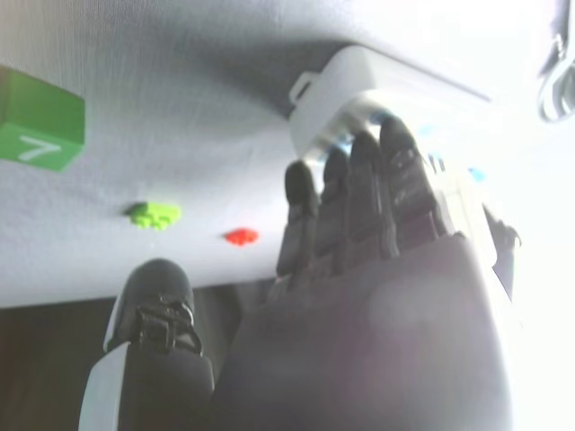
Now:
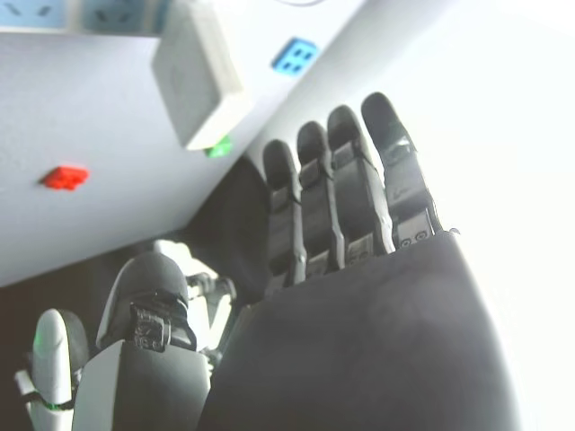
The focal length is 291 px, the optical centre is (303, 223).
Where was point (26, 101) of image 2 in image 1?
[266, 188]
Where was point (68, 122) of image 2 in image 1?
[278, 203]
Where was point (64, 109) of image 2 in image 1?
[283, 195]
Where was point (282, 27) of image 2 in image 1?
[474, 159]
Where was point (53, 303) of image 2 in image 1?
hidden
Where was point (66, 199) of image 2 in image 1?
[227, 247]
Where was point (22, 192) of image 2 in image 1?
[207, 239]
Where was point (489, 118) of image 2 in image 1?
out of view
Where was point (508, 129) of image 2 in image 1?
out of view
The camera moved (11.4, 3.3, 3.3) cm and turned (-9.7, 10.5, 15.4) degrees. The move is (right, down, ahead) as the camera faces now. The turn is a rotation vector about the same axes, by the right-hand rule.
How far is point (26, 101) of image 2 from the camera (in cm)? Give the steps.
Same point in image 1: (266, 188)
Lens distortion: too large to triangulate
Depth ≈ 21.2 cm
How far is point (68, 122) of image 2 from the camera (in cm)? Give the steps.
Same point in image 1: (278, 203)
Lens distortion: small
With the camera's turn undone = (278, 203) rotated by (9.7, -10.5, -15.4) degrees = (210, 167)
Parallax in x = 210 - 68 = 142 px
Pixels from centre = 210 - 303 = -93 px
Depth = (focal length * move right - pixels from centre * move ahead) / parallax = (291 * 11.4 - (-93) * 3.3) / 142 = (3317.4 - (-306.9)) / 142 = 3624.3 / 142 = 25.5 cm
